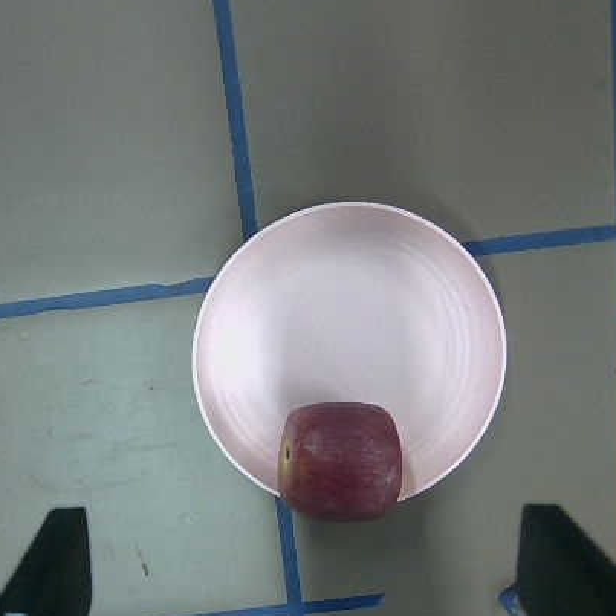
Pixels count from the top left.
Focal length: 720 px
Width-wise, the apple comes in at 72 mm.
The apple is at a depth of 404 mm.
